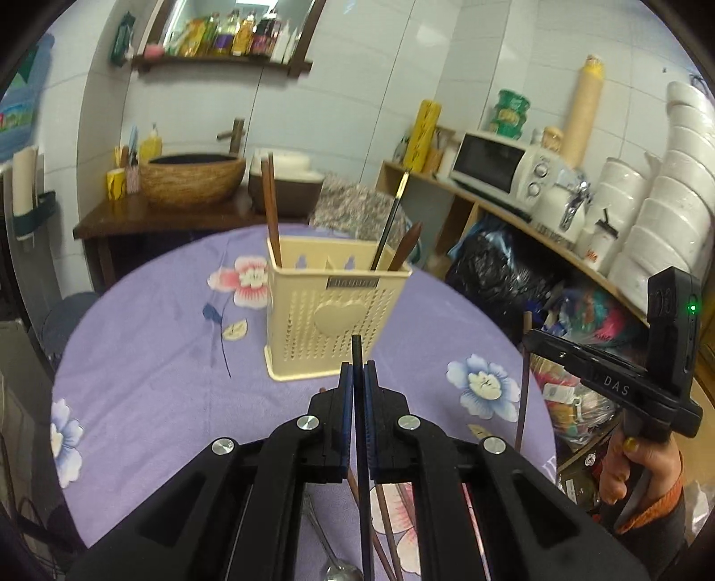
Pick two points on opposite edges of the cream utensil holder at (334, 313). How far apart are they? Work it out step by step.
Physical size ≈ 16.5 cm
Edges: (336, 373), (340, 239)
Size in the image = √((340 - 336)² + (373 - 239)²) = 134 px
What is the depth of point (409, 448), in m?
0.07
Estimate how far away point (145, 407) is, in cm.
21.2
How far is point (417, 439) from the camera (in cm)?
7.0
